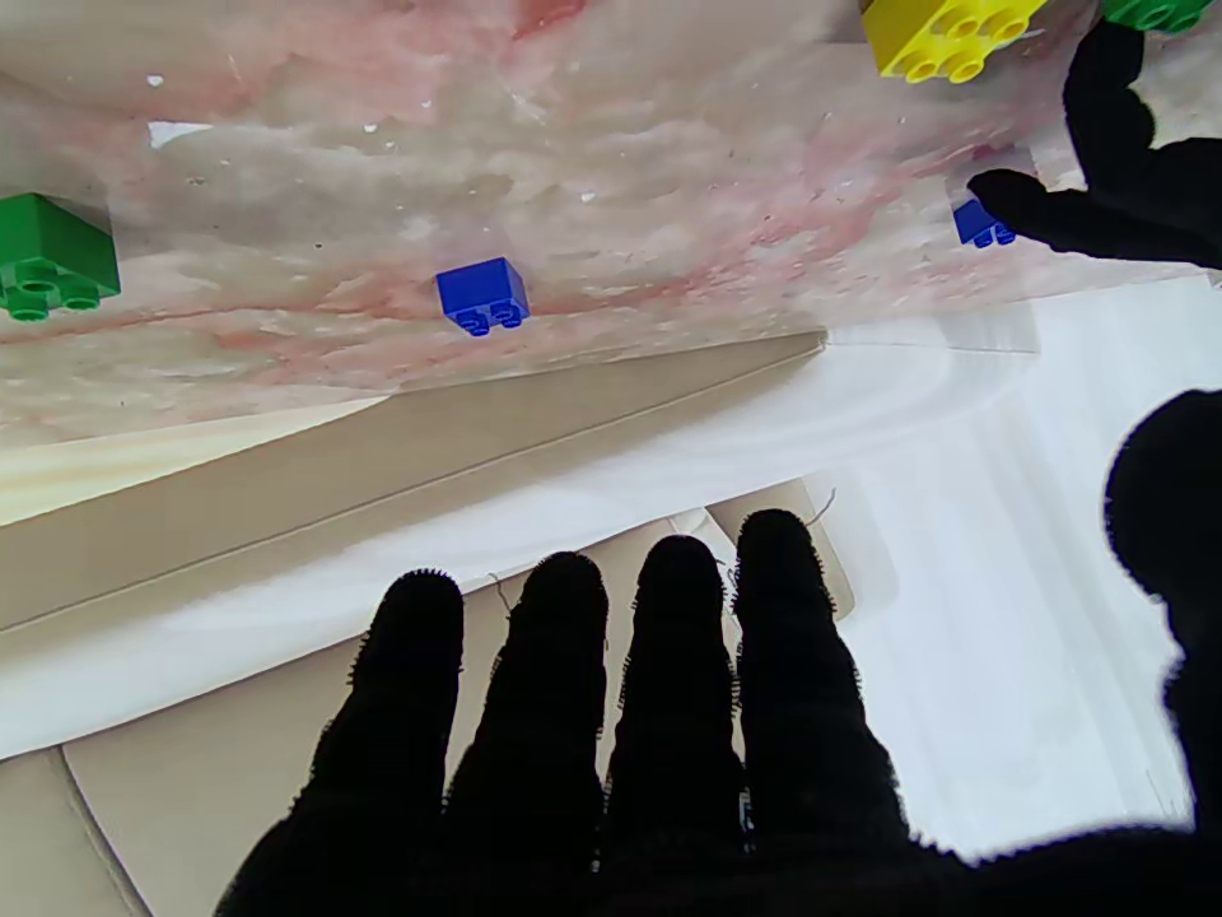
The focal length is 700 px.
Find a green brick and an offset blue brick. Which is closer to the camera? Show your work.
Green brick: pixel (17, 252), depth ≈ 18.7 cm
Offset blue brick: pixel (481, 288), depth ≈ 30.2 cm
Compare the depths: 18.7 < 30.2
Closer: green brick
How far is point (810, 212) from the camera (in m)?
0.330
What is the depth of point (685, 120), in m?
0.230
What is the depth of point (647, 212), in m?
0.290
